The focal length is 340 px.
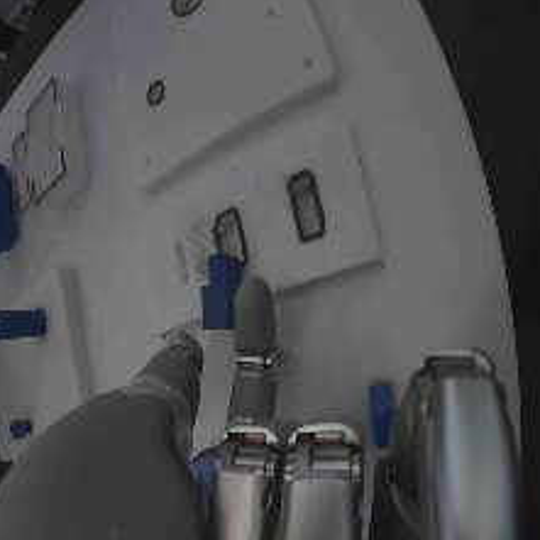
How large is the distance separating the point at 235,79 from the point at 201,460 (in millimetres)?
154

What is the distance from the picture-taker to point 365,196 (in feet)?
0.458

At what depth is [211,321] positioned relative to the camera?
134 mm

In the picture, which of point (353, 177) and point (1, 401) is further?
point (1, 401)

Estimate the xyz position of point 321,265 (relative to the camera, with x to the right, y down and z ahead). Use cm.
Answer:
(2.1, -0.2, 14.3)

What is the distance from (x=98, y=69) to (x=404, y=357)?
23.3 centimetres

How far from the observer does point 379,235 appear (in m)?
0.145

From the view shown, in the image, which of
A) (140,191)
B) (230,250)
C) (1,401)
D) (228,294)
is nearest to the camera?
(228,294)

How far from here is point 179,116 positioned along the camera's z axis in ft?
0.560

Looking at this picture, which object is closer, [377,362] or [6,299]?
[377,362]

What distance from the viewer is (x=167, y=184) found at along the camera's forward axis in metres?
0.179

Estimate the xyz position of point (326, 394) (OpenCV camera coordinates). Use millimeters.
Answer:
(26, 43, 146)

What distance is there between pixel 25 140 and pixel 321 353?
0.241 metres

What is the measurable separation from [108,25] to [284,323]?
0.679ft

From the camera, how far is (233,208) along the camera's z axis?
157 millimetres

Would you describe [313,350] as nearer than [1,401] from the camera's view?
Yes

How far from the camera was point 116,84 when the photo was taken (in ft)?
0.653

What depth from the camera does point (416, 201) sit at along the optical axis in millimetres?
140

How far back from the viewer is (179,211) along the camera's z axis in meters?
0.166

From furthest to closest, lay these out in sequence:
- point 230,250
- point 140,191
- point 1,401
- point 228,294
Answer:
point 1,401
point 140,191
point 230,250
point 228,294

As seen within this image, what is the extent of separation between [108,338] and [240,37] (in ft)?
0.513

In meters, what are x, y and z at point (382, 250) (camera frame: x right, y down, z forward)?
(0.048, -0.008, 0.144)

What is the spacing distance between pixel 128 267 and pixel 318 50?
0.450 ft
